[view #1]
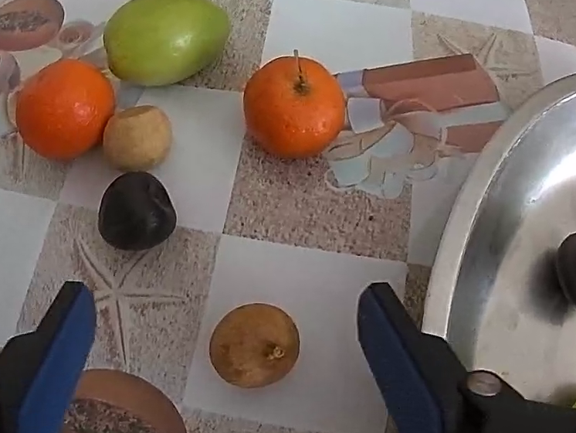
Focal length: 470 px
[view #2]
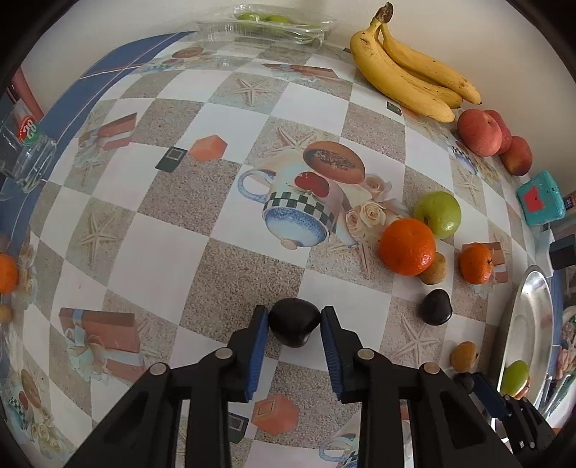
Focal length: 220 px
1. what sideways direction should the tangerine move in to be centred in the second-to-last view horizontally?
right
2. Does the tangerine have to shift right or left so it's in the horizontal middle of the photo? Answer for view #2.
left
